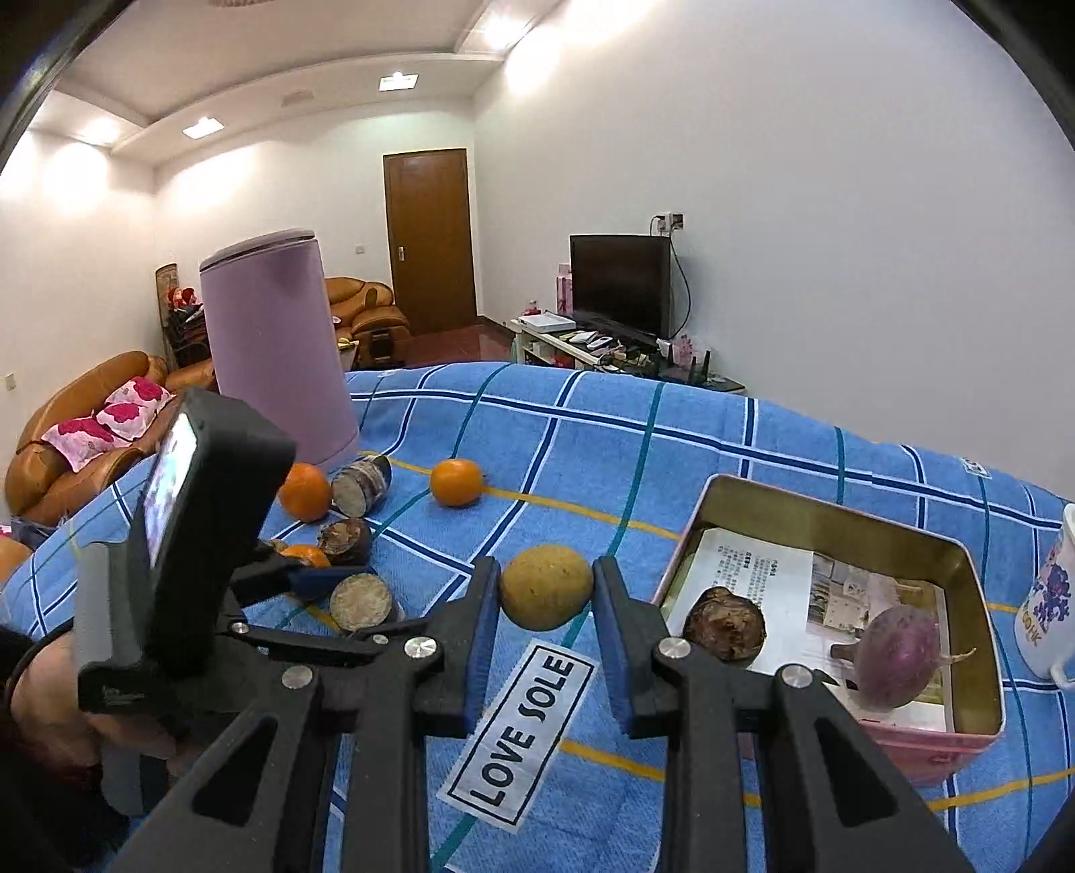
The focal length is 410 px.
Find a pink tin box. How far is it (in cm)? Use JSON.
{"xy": [756, 510], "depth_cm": 24.5}
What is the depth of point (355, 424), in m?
0.397
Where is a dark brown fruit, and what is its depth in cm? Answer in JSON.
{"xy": [725, 622], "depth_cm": 17.1}
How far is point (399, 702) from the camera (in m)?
0.061
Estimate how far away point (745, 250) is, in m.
1.262
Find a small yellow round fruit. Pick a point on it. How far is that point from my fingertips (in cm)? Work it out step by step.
Where the fingertips would meet: pixel (545, 576), depth ≈ 12.9 cm
Small yellow round fruit: pixel (546, 583), depth ≈ 11.0 cm
Ahead = object depth - fingertip depth = 11.0 - 12.9 = -1.9 cm
Right of the fingertips ≈ 0.0 cm
Down from the fingertips ≈ -0.3 cm
Total distance = sqrt(ahead^2 + right^2 + down^2) = sqrt((-1.9)^2 + 0.0^2 + (-0.3)^2) = 1.9 cm
